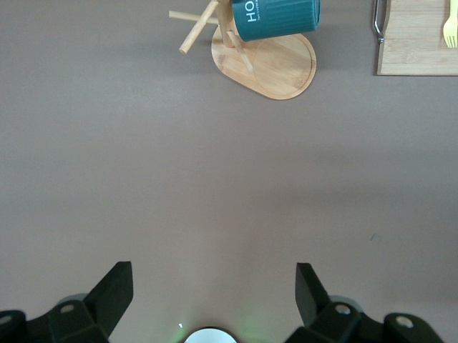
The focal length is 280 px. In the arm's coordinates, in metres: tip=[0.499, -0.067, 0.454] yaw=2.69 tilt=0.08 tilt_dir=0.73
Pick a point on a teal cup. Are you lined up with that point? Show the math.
Teal cup: at (261, 19)
Where the gripper would land: (233, 168)
Offset right in the picture: about 0.046 m
Offset up in the picture: about 0.220 m
Picture right, in the arm's axes = (cos(yaw), sin(yaw)) = (cos(2.69), sin(2.69)) = (-0.900, 0.436)
Picture up, in the arm's axes = (-sin(yaw), cos(yaw)) = (-0.436, -0.900)
Move = offset right * picture right + offset up * picture up = 0.046 * (-0.900, 0.436) + 0.220 * (-0.436, -0.900) = (-0.137, -0.178) m
New position = tip + move = (0.499, -0.067) + (-0.137, -0.178) = (0.362, -0.245) m
Length of the move = sqrt((-0.137)^2 + (-0.178)^2) = 0.225 m
Lined up (within 0.02 m)? 0.225 >= 0.02, so no
